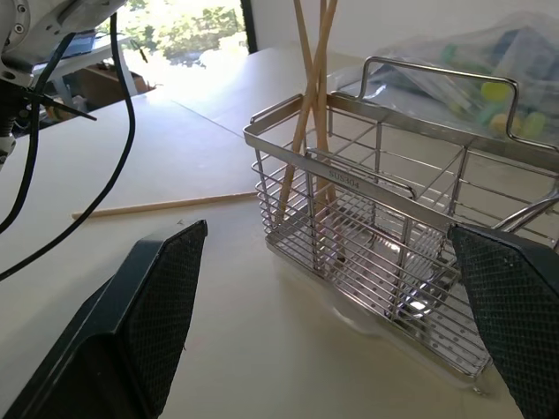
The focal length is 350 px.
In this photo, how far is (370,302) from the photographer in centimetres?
28.1

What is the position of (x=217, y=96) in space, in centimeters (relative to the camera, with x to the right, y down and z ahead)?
(-12.3, -22.5, 69.1)

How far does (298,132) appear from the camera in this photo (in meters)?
0.290

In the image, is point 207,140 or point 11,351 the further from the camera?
point 207,140

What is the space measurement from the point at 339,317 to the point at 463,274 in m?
0.199

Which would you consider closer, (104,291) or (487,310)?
(104,291)

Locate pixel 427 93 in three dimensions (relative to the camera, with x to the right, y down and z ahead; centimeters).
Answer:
(21.2, -16.5, 49.8)

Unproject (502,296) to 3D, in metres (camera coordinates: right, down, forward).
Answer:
(0.050, 0.020, 0.078)

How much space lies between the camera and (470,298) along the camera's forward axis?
91 mm

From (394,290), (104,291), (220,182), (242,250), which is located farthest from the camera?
(220,182)

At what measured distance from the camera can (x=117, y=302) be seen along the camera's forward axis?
0.060 meters

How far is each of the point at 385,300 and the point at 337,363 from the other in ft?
0.192

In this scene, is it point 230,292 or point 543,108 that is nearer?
point 230,292

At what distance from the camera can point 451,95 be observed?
0.474 meters

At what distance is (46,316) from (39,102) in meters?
0.190

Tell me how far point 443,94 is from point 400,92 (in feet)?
0.225

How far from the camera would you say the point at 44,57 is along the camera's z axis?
0.861ft

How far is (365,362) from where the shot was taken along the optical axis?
25.2 cm

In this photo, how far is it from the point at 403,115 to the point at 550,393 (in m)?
0.206

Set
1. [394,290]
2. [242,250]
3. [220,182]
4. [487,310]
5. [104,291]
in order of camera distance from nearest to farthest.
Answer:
[104,291]
[487,310]
[394,290]
[242,250]
[220,182]

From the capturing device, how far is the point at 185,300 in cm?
8.4

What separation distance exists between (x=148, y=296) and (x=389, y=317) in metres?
0.237

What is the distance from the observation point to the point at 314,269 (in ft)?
1.025
